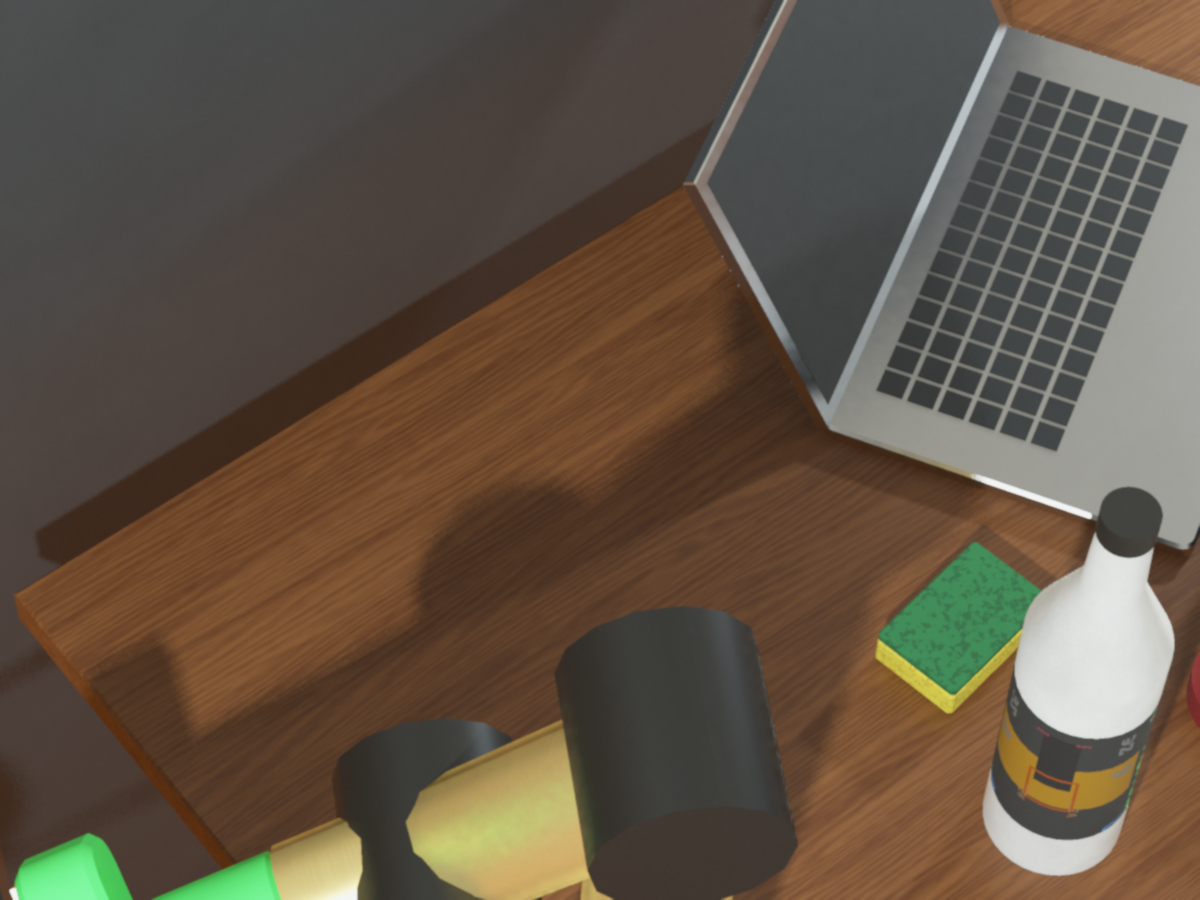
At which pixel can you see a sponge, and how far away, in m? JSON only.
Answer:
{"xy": [958, 627], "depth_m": 2.009}

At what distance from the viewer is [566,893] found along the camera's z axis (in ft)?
6.369

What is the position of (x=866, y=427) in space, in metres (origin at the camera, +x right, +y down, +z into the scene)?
(0.155, -0.013, 2.101)

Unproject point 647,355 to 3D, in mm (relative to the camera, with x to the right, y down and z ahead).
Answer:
(28, -56, 2141)

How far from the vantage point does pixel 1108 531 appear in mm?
1722

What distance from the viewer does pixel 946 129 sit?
86.96 inches

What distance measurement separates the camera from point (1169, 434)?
2103mm

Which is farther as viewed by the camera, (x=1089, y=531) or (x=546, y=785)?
(x=1089, y=531)

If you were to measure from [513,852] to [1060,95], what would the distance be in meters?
0.840

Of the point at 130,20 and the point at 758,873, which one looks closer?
the point at 758,873

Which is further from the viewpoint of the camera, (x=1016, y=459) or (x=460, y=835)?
(x=1016, y=459)

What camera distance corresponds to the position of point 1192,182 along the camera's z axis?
2.207 m

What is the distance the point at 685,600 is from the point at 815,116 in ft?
0.944

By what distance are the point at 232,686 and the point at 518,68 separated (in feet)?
1.400

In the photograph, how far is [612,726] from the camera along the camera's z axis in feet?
4.904

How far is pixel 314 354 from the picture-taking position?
88.64 inches

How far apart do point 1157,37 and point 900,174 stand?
23.5cm

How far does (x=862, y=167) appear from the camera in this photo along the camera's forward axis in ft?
6.963
